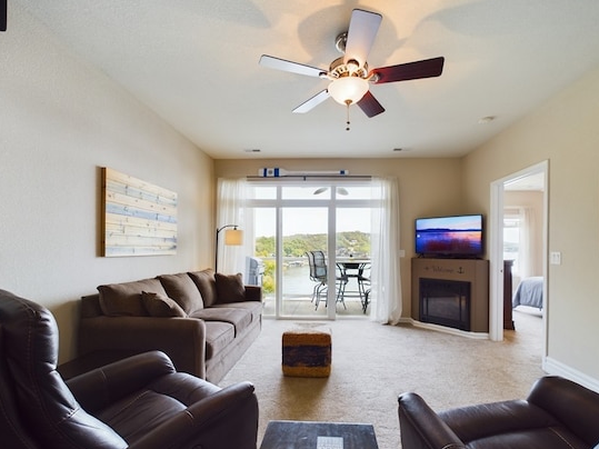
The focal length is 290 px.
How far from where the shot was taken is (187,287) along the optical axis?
3.23 metres

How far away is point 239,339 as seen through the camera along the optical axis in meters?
2.97

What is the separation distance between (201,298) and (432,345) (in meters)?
2.93

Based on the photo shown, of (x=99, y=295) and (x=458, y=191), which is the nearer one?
(x=99, y=295)

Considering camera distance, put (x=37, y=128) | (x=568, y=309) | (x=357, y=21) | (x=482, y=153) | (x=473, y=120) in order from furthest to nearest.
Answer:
(x=482, y=153)
(x=473, y=120)
(x=568, y=309)
(x=37, y=128)
(x=357, y=21)

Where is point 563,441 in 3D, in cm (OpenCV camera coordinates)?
(110, 90, 108)

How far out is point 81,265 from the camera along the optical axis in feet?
7.76

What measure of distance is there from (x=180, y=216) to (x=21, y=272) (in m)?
2.08

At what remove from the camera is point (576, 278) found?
2391mm

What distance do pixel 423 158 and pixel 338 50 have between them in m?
3.15

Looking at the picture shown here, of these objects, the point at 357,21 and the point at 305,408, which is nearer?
the point at 357,21

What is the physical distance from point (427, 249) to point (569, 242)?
2009 millimetres

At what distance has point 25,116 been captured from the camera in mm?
1977

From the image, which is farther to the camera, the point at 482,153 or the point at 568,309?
the point at 482,153

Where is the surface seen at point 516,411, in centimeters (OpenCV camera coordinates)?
(103, 89, 125)

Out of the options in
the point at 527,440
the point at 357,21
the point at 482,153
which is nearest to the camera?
the point at 527,440

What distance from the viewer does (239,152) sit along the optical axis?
4.74 metres

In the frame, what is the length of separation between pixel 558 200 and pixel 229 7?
10.4ft

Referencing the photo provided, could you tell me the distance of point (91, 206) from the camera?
8.15ft

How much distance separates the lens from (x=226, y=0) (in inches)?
70.9

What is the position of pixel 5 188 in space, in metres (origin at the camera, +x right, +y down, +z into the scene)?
(-1.73, -0.20, 1.84)

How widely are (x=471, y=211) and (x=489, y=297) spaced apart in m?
1.32

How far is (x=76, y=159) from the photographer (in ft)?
7.70
